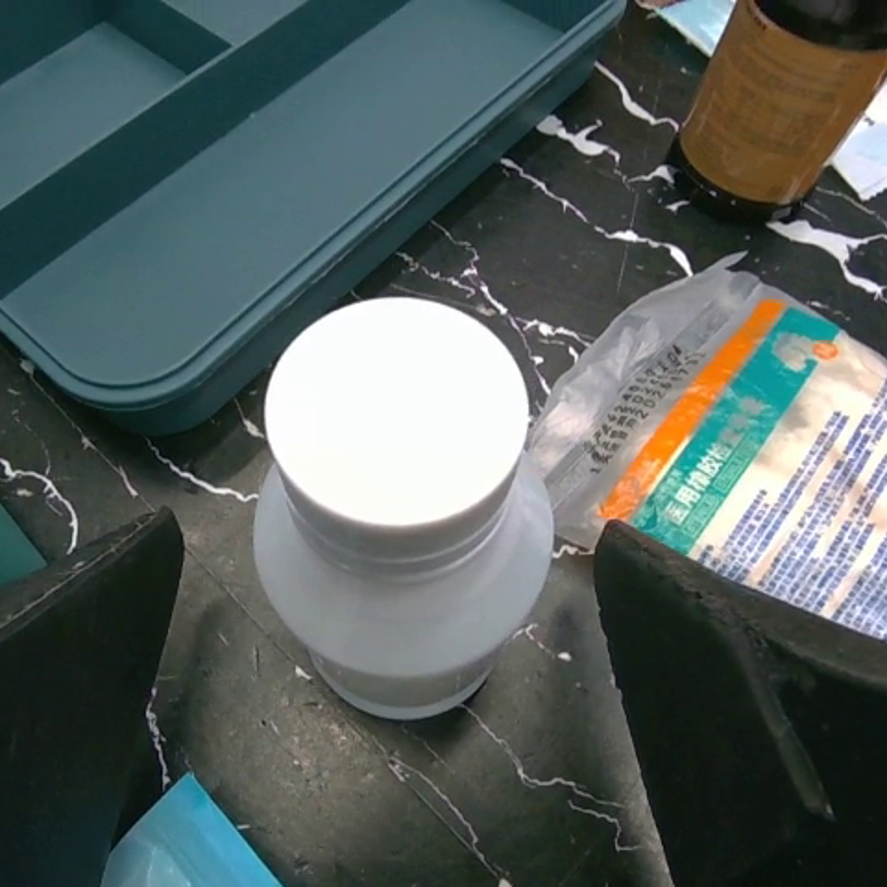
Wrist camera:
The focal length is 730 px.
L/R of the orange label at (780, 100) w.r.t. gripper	right
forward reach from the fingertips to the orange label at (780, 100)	10.6 cm
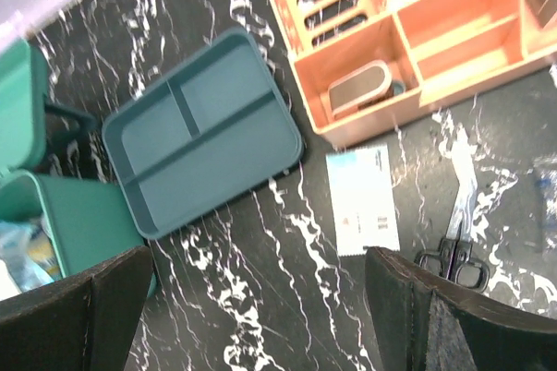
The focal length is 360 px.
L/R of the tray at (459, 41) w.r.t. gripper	right
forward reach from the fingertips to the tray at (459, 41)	18.7 cm
